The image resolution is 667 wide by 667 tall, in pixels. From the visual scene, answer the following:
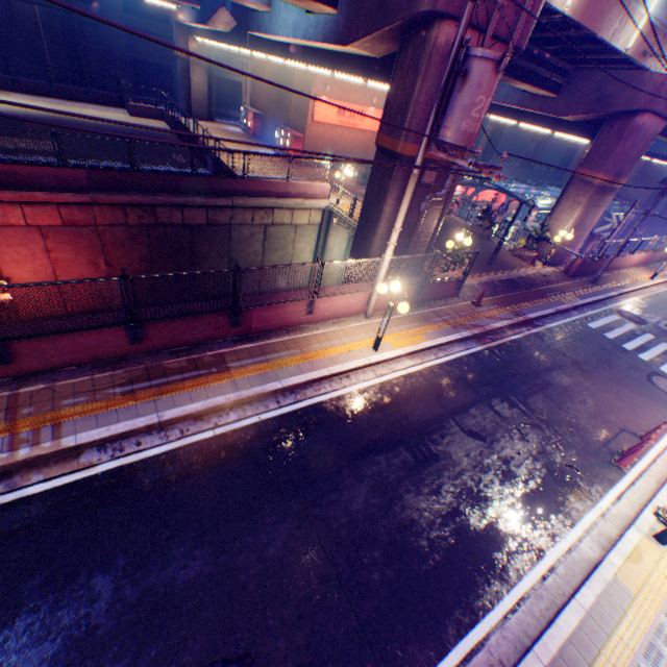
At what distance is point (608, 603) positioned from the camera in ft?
19.2

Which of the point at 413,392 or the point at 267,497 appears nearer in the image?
the point at 267,497

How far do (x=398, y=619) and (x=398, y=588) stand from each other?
41cm

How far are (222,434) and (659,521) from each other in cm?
985

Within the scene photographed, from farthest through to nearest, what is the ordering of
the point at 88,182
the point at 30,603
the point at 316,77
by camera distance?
the point at 316,77 > the point at 88,182 > the point at 30,603

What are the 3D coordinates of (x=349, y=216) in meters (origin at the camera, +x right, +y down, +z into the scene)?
(0.92, -6.69, 19.03)

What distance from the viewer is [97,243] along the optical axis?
50.8ft

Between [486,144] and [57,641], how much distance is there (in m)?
67.1

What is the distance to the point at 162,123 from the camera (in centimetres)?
2823

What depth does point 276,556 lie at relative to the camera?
5574mm

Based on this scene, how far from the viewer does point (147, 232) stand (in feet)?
53.6

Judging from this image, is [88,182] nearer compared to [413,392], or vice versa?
[413,392]

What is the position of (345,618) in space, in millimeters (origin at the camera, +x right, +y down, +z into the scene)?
(184, 4370, 5113)

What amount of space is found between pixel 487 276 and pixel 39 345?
54.5 ft

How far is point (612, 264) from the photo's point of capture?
21344 mm

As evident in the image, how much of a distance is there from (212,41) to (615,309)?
104ft

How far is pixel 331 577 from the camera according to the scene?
216 inches

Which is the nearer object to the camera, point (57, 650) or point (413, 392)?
point (57, 650)

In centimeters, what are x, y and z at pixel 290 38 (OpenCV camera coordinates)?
(-169, -1157, 1306)

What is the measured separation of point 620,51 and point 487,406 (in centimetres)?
1551

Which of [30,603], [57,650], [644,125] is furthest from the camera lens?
[644,125]

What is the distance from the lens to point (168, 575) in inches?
200

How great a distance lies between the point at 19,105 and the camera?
3484 mm
